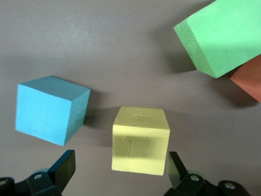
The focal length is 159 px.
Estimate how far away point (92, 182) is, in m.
0.27
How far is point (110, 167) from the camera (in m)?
0.26
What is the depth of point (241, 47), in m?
0.14
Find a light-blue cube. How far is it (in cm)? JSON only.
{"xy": [48, 108], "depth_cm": 17.1}
